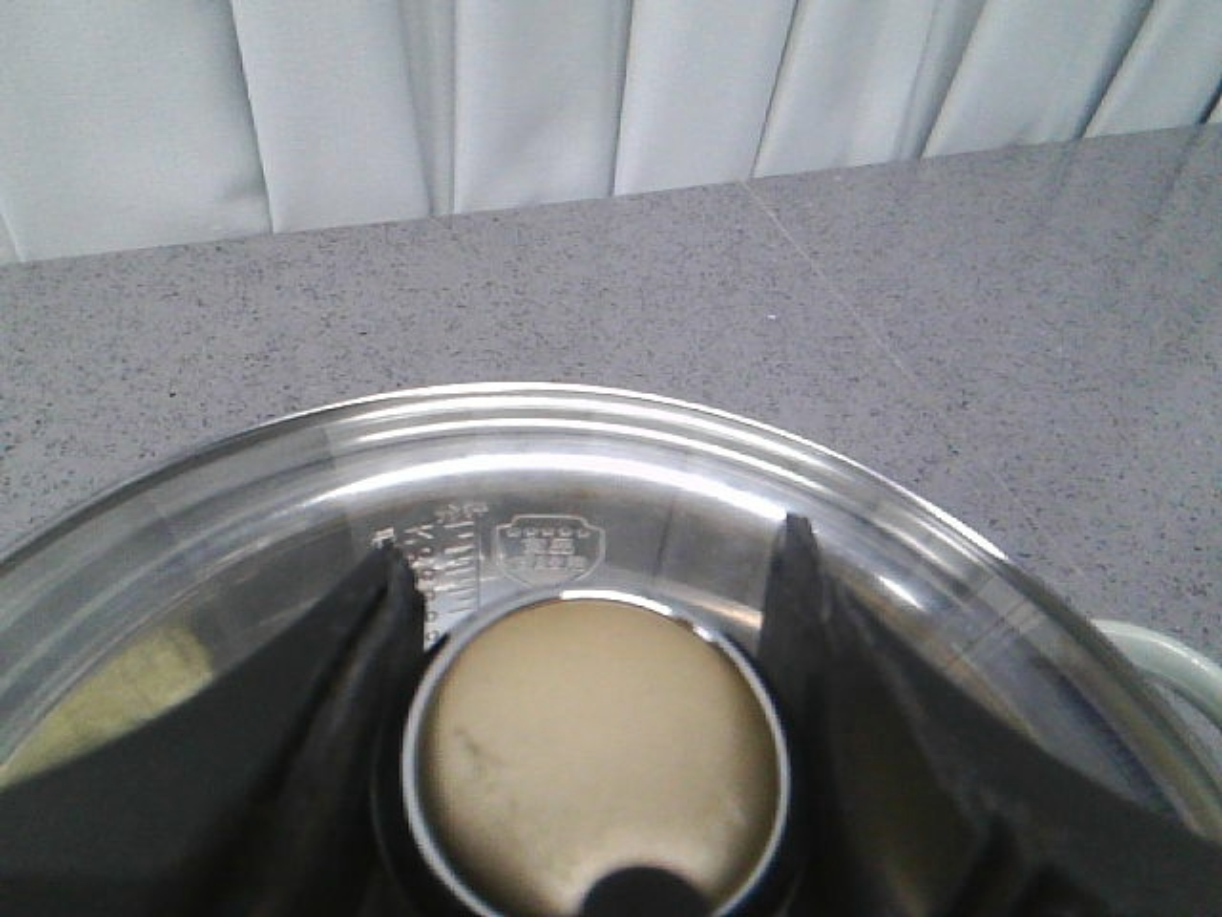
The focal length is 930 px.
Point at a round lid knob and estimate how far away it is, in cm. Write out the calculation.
Pixel: (602, 747)
Edges: (403, 753), (791, 753)
Size in the image = 791 - 403 = 388 px
True size: about 3.9 cm
Depth = focal length * true size / size in the image = 930 * 3.9 / 388 = 9.3 cm
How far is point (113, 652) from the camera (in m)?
0.171
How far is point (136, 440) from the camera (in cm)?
37.6
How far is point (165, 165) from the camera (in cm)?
44.0
